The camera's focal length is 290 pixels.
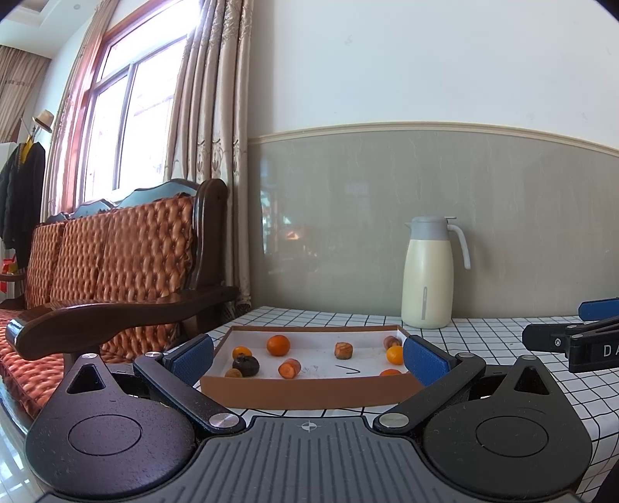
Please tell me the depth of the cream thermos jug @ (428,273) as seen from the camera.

Around 0.658 metres.

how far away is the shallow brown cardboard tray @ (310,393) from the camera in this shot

Around 0.343 metres.

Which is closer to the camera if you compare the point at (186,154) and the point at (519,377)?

The point at (519,377).

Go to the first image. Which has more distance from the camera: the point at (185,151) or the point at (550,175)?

The point at (185,151).

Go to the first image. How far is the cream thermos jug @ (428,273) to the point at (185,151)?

Around 0.877 metres.

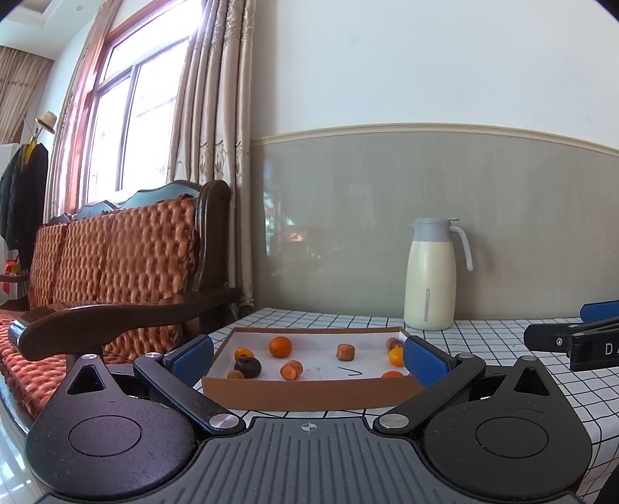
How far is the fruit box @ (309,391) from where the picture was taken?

Around 0.342 metres.

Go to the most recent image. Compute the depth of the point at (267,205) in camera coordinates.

Around 0.937 metres.

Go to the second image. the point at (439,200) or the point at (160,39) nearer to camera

The point at (439,200).

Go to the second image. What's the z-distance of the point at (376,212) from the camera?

Around 0.827 metres.

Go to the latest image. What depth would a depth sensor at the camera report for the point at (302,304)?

Around 0.923 metres.

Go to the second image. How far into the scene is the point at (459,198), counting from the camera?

Around 0.744 metres.

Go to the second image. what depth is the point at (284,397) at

Around 0.342 metres.

